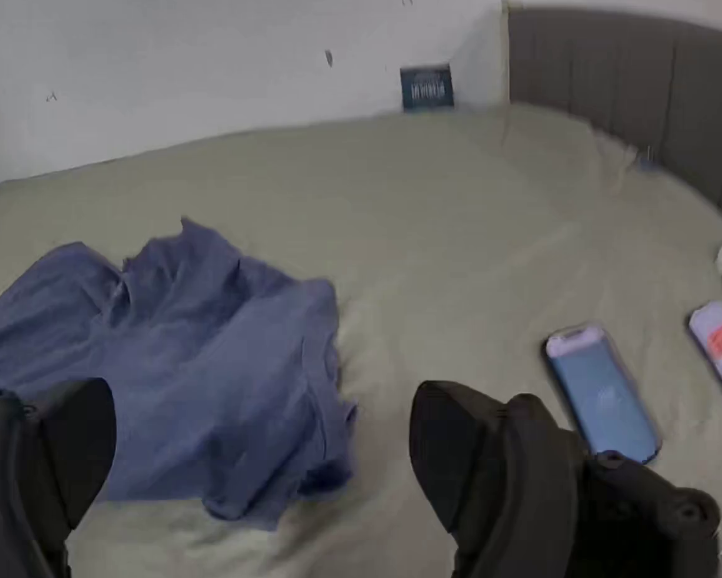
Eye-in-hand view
The depth of pixel <36, 151> is 84.5 centimeters.
Pixel <565, 318> lies at roughly 34.0 centimeters from the camera.
Relative to the camera, pixel <98, 74> sits at a depth of 75.6 centimeters.
Judging by eye, pixel <424, 231> is 46.9 centimeters from the camera.
The camera sees pixel <25, 111> at a depth of 74.1 centimeters.
